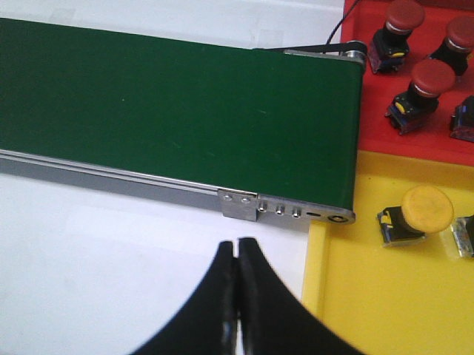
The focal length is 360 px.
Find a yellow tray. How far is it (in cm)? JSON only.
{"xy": [402, 299], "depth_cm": 32.5}
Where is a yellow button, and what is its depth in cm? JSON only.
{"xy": [426, 208], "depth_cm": 28.2}
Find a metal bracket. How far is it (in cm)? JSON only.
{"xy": [238, 203], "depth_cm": 32.1}
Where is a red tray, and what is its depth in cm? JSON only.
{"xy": [432, 143], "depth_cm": 38.5}
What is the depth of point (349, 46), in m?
0.36
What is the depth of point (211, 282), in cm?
8.6
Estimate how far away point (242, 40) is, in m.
0.46
